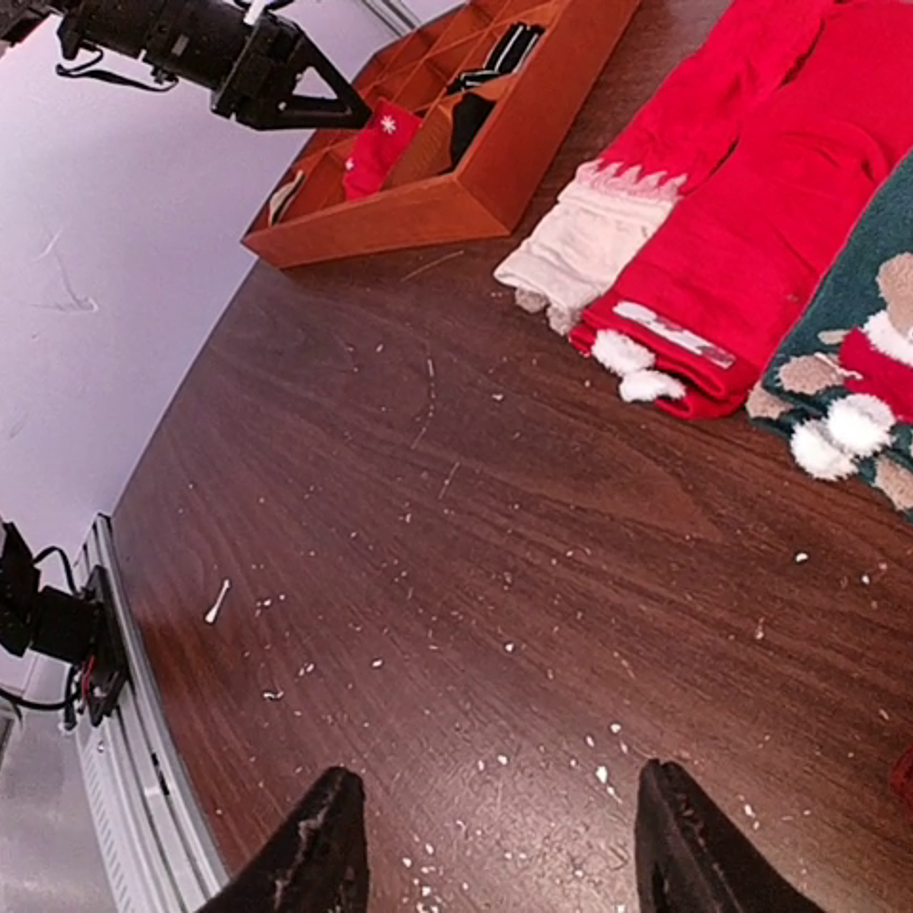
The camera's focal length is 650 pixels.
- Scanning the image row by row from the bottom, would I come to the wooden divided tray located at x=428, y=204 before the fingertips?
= no
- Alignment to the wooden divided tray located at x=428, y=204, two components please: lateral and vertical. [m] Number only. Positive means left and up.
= [0.038, 0.078]
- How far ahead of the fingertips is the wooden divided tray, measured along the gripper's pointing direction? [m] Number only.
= 0.330
